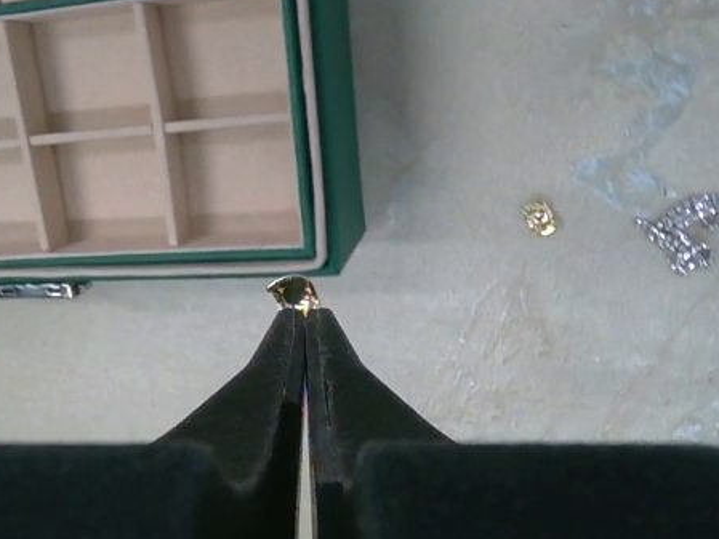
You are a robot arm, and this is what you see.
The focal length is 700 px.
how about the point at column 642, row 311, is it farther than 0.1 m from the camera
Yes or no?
yes
